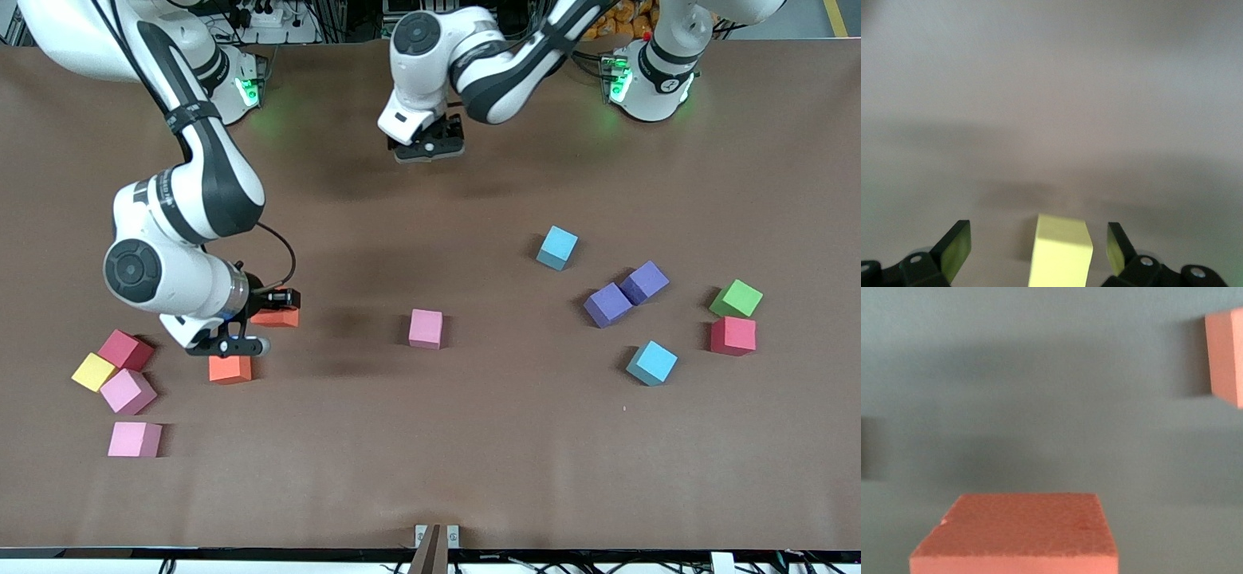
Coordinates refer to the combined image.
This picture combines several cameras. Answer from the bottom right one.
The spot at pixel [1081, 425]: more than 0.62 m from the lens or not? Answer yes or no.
no
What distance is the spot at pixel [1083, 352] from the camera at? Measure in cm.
29.5 cm
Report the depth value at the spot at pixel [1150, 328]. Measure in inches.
11.2 in
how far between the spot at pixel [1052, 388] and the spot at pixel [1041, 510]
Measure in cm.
17.5 cm
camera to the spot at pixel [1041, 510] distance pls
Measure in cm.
14.4 cm
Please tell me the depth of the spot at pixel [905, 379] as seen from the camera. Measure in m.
0.323 m
